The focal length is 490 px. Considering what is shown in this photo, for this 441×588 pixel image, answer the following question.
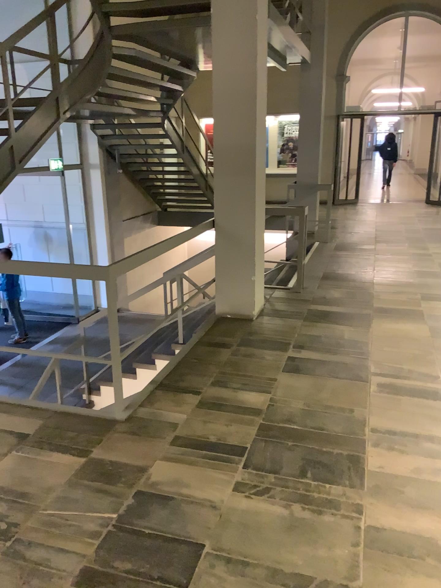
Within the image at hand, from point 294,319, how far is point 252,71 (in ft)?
6.91

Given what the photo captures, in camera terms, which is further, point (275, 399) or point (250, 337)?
point (250, 337)

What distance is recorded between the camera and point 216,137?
4.02m

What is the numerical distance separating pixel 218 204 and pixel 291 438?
2230 mm

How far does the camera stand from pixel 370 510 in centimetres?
208

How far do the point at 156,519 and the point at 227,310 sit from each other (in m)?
2.52

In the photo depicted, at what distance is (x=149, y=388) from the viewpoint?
121 inches

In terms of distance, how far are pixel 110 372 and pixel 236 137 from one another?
2.19m

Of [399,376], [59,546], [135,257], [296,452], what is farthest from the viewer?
[399,376]

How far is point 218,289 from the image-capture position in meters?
4.39

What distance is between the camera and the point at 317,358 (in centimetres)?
357

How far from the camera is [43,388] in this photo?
10.1 feet

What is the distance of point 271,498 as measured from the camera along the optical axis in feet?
7.06

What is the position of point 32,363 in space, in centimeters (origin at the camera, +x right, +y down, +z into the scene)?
(-127, 51, 332)

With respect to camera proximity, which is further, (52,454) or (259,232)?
(259,232)

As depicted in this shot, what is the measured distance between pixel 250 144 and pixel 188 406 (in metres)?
2.28

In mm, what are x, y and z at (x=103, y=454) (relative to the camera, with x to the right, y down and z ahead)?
(-591, 851, 2484)

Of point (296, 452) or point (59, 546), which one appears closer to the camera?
point (59, 546)

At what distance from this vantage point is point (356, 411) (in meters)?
2.85

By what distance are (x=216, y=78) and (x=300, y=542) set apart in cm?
334

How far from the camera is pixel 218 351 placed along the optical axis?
12.2 ft

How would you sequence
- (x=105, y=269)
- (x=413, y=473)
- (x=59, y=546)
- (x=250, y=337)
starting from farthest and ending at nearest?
(x=250, y=337) > (x=105, y=269) > (x=413, y=473) > (x=59, y=546)

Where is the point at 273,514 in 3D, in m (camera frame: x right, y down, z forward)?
(0.23, 0.95, 2.05)
